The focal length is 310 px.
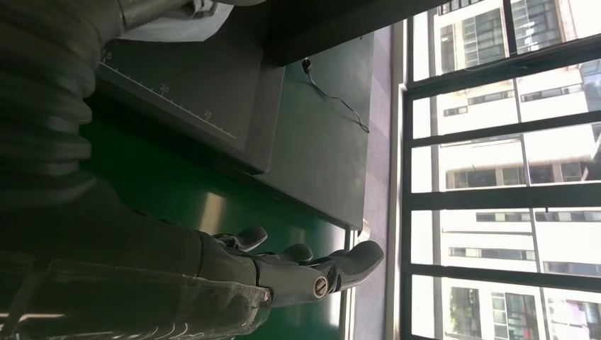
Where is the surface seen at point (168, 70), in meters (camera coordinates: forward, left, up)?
(0.265, 0.114, 0.091)

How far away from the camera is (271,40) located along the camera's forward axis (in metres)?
0.375

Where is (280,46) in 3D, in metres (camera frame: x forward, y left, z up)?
(0.371, 0.023, 0.156)

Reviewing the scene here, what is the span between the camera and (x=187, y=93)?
279 millimetres

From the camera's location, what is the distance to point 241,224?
42.3 centimetres

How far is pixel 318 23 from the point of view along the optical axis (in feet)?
1.131

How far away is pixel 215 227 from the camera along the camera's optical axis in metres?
0.389

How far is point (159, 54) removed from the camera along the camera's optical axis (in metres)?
0.259

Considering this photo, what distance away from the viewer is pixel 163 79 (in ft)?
0.853

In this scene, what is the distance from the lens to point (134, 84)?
23.9 cm

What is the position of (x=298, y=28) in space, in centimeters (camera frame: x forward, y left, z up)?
(35.9, 0.2, 17.2)

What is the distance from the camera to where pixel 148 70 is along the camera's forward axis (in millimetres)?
250
